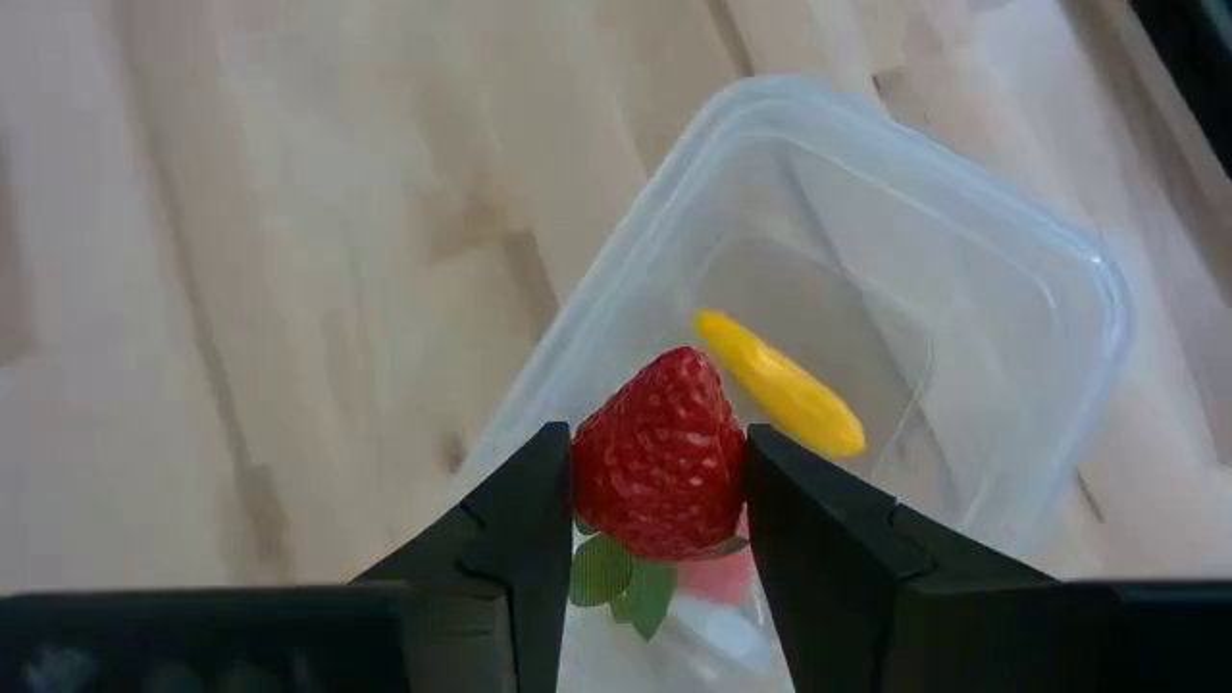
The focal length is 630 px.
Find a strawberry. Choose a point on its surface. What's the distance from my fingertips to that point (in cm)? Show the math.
Where the fingertips would meet: at (673, 448), depth ≈ 10.9 cm
Strawberry: at (661, 439), depth ≈ 9.5 cm
Ahead = object depth - fingertip depth = 9.5 - 10.9 = -1.4 cm
Right of the fingertips ≈ -0.3 cm
Down from the fingertips ≈ -0.4 cm
Straight-line distance = √(ahead² + right² + down²) = √((-1.4)² + (-0.3)² + (-0.4)²) = 1.5 cm
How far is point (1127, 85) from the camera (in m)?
0.215
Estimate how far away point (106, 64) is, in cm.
23.5
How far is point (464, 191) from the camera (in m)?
0.221
